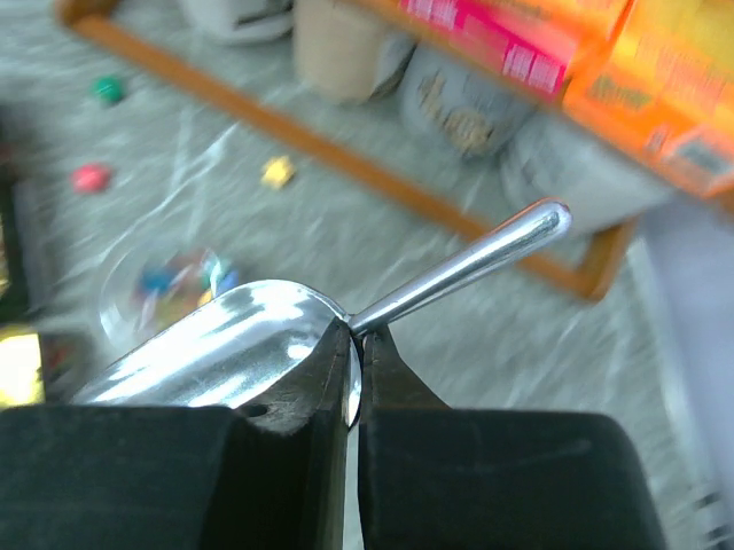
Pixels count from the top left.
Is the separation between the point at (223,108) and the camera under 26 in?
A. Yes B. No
A
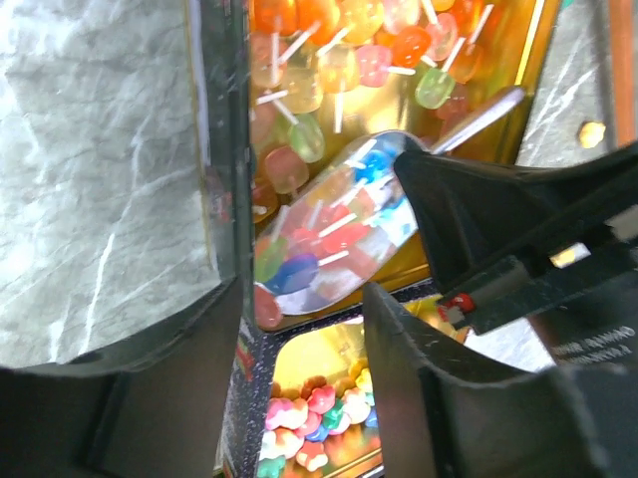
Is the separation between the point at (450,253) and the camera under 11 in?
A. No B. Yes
B
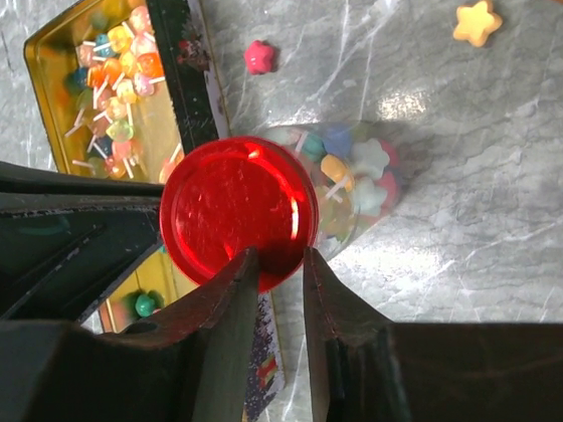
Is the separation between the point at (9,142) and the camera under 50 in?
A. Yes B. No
A
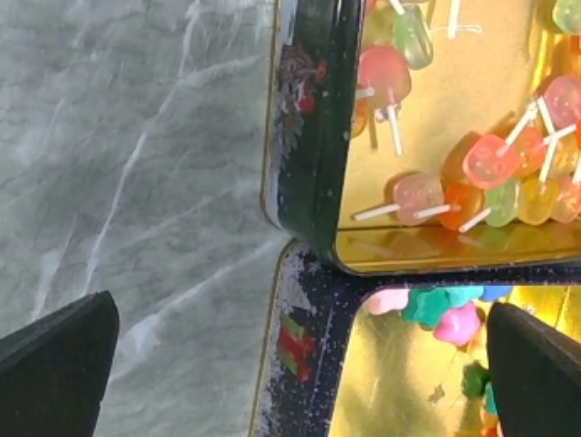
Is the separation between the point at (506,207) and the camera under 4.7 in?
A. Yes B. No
B
